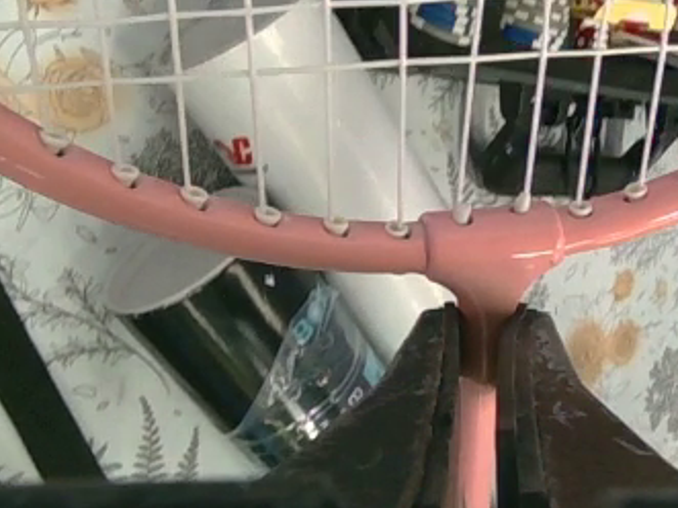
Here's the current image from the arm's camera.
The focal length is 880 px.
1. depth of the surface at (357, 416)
9.6 centimetres
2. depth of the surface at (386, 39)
35.1 centimetres
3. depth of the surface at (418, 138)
43.1 centimetres
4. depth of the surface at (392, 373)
11.0 centimetres
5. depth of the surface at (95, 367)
35.6 centimetres
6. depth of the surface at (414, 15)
35.4 centimetres
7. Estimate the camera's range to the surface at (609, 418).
9.1 centimetres
